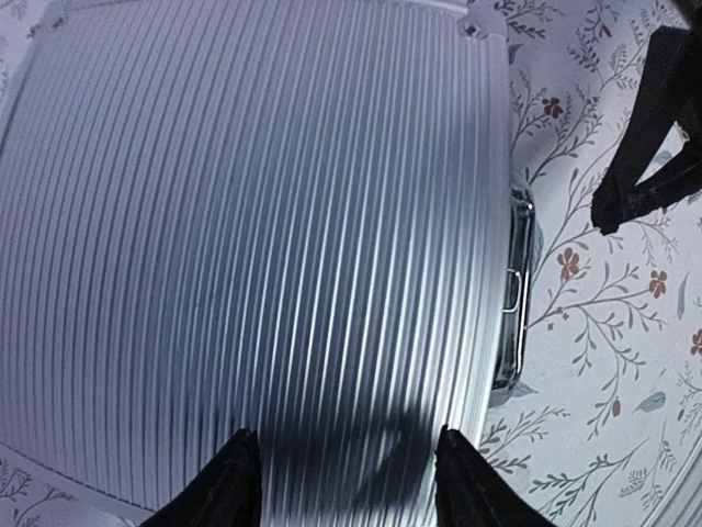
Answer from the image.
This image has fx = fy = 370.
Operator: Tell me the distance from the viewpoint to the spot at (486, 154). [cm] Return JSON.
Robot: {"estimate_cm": 10.8}
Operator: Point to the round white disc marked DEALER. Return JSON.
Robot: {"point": null}
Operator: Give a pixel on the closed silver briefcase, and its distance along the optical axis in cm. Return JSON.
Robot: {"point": [253, 243], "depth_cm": 10.3}
